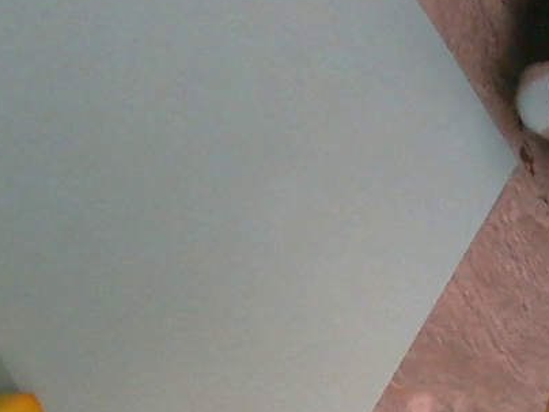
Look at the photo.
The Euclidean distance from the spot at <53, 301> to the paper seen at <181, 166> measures 3.4 cm.
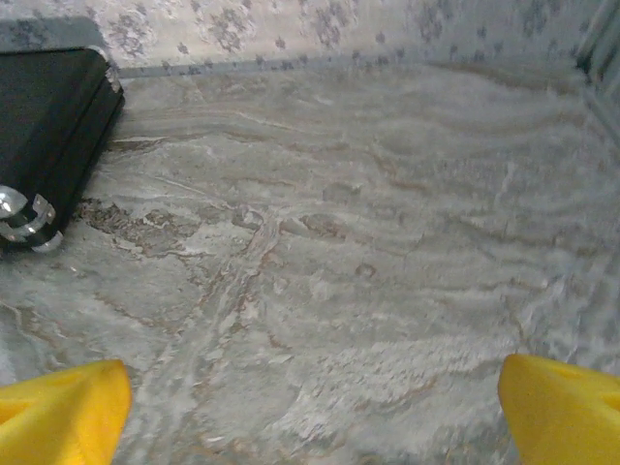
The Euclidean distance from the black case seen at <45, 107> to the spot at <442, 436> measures 36.8 cm.
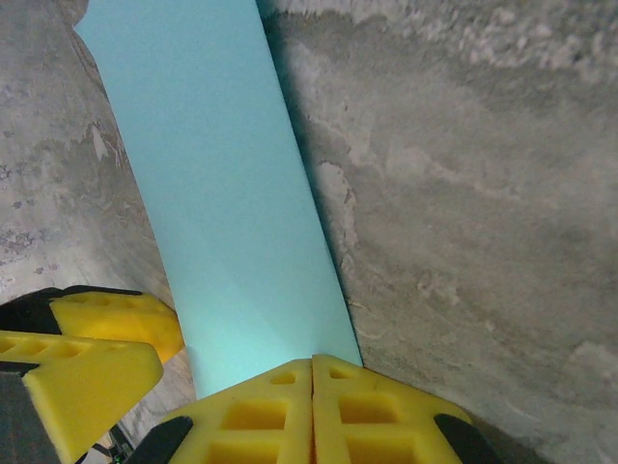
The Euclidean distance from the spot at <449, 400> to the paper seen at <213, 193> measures 7.9 cm.
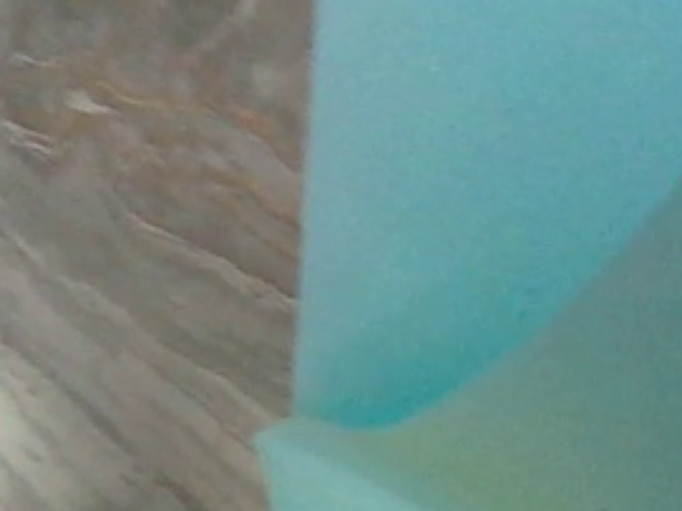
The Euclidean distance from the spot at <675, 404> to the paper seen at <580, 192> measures 2.1 cm.
